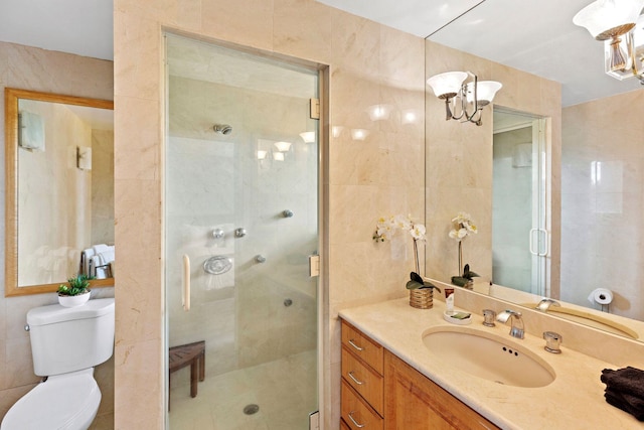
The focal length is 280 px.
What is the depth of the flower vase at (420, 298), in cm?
158.3
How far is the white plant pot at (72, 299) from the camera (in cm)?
177.3
